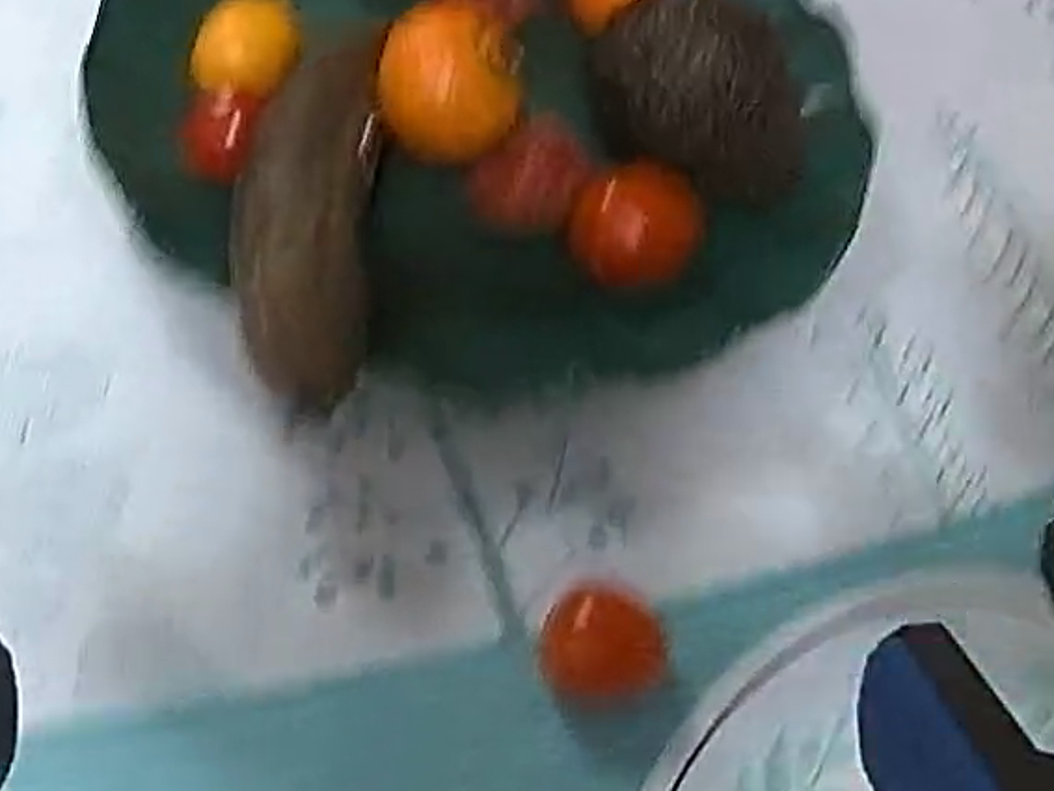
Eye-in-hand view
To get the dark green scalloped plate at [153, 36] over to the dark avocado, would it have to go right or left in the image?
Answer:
right
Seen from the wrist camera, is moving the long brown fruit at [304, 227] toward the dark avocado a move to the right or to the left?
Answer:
right
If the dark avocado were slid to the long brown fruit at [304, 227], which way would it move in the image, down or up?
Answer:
down
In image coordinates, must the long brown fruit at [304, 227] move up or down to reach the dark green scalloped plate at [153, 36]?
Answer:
up
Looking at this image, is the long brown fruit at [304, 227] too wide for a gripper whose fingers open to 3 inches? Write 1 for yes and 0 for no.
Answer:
0
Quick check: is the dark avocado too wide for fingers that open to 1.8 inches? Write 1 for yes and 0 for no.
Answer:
1
